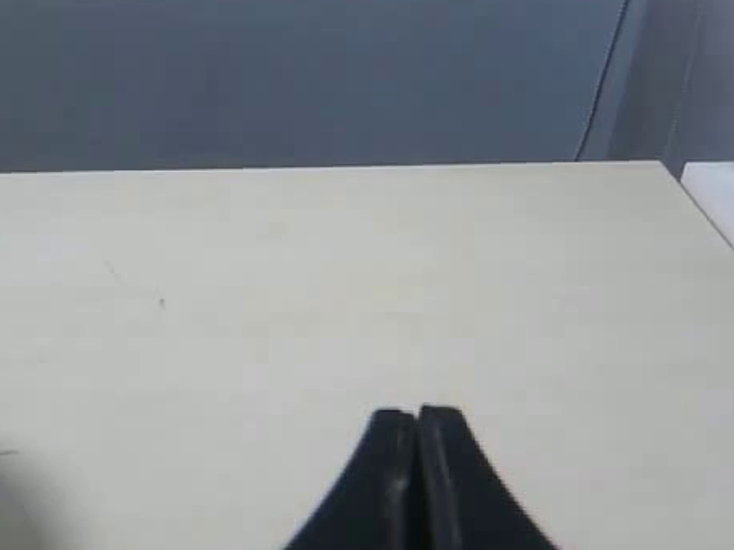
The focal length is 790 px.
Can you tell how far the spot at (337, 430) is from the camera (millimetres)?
471
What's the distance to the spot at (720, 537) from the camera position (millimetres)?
417
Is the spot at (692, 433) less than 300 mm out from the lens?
no
